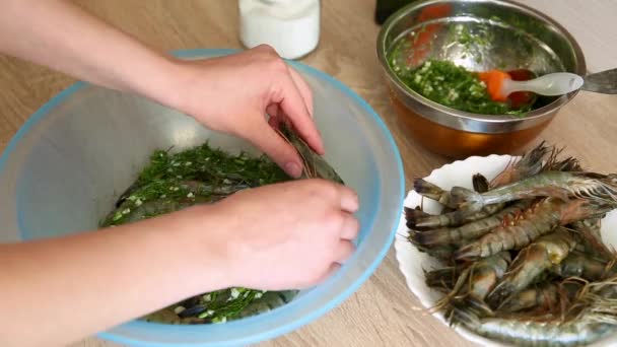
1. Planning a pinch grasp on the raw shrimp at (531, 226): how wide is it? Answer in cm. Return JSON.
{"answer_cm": 2.7}
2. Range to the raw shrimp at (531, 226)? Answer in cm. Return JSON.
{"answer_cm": 81.6}
